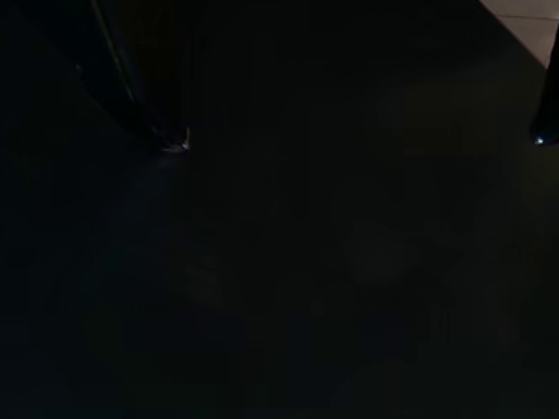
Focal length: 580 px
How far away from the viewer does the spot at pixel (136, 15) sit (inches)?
The spot at pixel (136, 15) sits about 3.0in away.
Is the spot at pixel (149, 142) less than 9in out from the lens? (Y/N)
Y
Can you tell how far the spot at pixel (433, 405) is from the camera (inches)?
Estimated at 4.1in.
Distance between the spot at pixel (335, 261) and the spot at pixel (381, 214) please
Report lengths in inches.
I'd say 0.6in.
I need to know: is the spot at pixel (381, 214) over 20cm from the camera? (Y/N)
N
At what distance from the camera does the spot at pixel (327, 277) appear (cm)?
Around 11.0cm.
